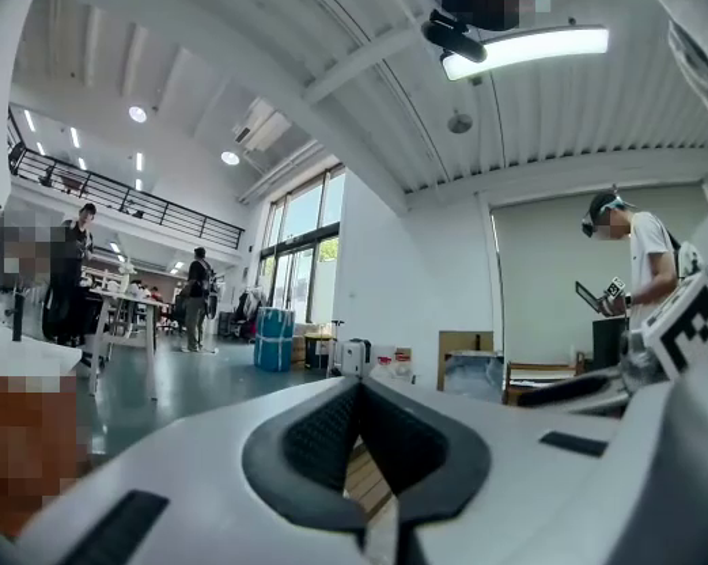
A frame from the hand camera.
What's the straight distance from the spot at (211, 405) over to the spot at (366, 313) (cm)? About 228 cm apart.
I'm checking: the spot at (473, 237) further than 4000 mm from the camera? no
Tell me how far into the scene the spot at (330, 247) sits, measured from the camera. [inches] Roughly 174 in.
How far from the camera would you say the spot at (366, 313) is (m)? Close to 3.10 m.
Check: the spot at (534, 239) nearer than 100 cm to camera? no
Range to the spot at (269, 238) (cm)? It's roughly 626 cm from the lens.
